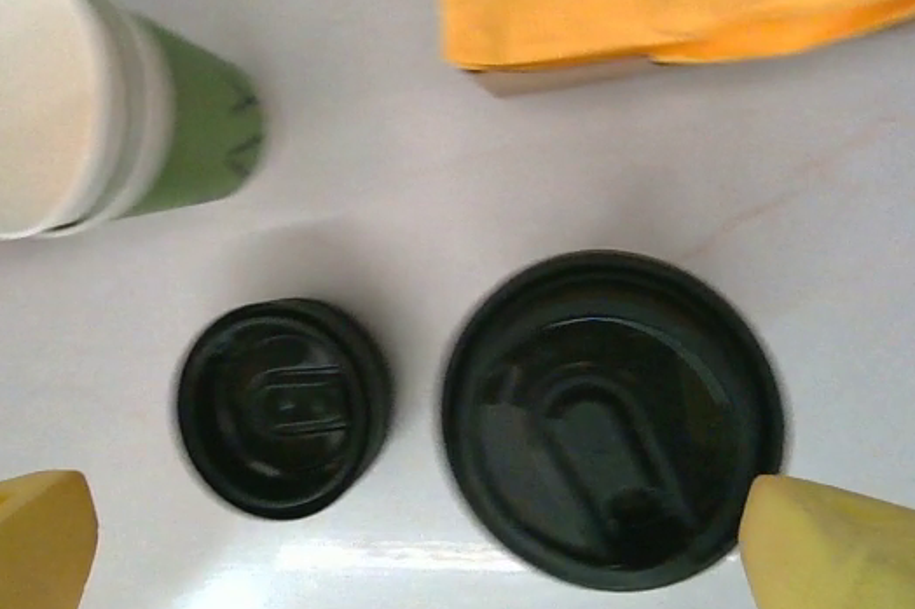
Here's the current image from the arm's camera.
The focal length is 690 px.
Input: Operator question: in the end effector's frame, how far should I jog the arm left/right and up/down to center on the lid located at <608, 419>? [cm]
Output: 4.6 right and 3.5 down
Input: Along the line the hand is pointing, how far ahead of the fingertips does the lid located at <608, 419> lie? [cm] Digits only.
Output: 6.1
